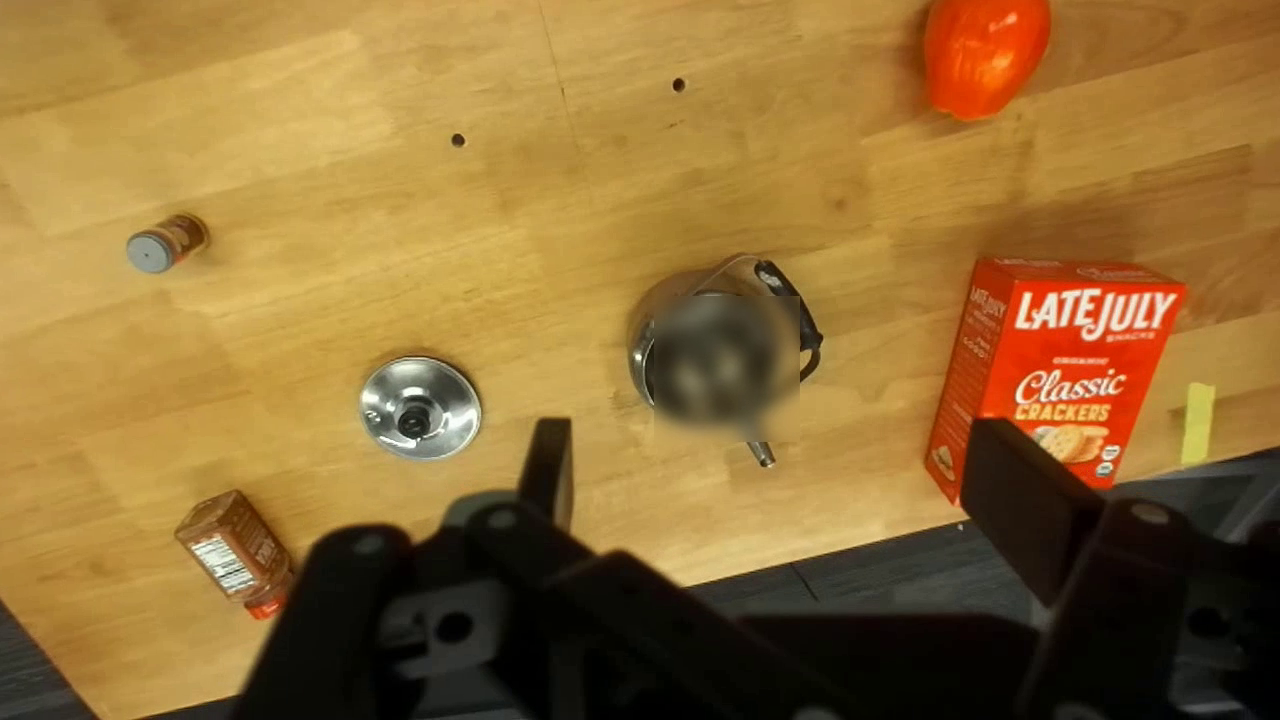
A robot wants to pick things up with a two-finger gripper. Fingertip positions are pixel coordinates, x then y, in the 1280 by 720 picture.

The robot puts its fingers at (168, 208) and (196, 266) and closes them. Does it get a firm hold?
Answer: Yes

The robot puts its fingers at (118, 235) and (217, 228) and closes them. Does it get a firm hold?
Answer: Yes

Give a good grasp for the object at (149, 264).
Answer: [[146, 209], [196, 271]]

